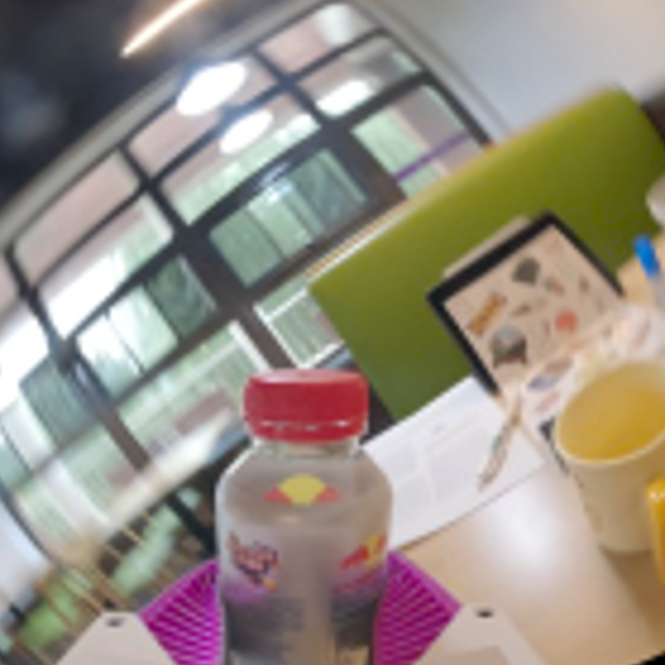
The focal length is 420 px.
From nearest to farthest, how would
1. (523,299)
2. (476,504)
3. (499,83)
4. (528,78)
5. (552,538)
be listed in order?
(552,538) < (476,504) < (523,299) < (528,78) < (499,83)

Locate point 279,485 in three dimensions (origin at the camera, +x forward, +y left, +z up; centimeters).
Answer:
(9.3, 1.2, -3.6)

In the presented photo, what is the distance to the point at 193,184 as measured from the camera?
8.973ft

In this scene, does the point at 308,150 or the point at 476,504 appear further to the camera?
the point at 308,150

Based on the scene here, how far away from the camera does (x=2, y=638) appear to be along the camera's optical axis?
172.3 centimetres

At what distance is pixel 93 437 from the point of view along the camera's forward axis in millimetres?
2686

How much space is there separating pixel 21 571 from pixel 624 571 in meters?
3.765

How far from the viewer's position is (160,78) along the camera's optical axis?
2453 mm

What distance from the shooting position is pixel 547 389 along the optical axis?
1.459 feet

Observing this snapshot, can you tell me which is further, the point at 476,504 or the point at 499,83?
the point at 499,83

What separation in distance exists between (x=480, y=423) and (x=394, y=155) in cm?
265.2

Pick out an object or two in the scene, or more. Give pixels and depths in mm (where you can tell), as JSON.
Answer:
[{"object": "framed sign", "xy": [538, 303], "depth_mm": 537}, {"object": "bottle", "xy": [299, 576], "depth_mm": 87}, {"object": "yellow mug", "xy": [629, 456]}]

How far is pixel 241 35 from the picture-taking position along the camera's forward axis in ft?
8.255

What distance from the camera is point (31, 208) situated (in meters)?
2.463

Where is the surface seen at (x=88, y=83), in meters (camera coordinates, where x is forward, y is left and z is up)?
(2.079, 1.584, 1.786)

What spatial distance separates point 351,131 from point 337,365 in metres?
1.655

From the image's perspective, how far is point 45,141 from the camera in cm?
217.4

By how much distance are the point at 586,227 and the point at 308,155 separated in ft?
7.046
